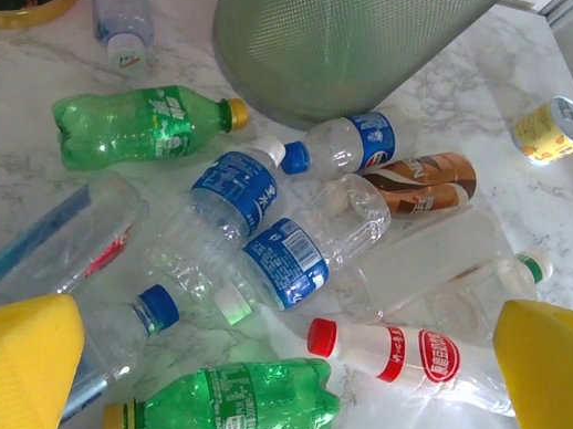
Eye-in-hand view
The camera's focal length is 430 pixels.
Operator: If the photo is rotated 180 degrees, on which side of the white red-capped bottle located at (396, 351) does the green bottle located at (225, 403) appear, left or right?
Robot: Right
Operator: In a frame centered on the green bottle located at (225, 403) with image x pointing right, is the x coordinate of the white red-capped bottle located at (396, 351) positive or negative?
Robot: Positive
